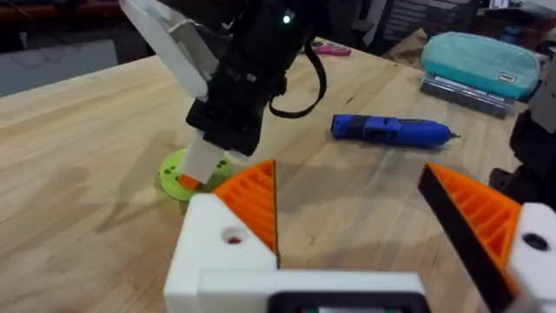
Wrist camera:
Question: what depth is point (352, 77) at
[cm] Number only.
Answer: 76.5

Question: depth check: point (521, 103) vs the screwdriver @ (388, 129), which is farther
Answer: point (521, 103)

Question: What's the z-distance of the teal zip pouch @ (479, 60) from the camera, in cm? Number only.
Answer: 70.2

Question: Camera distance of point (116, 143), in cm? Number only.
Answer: 45.0

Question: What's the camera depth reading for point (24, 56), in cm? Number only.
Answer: 125.7

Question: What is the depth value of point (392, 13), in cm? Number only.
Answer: 168.1

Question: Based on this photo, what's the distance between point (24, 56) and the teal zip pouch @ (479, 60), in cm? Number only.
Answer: 156.6

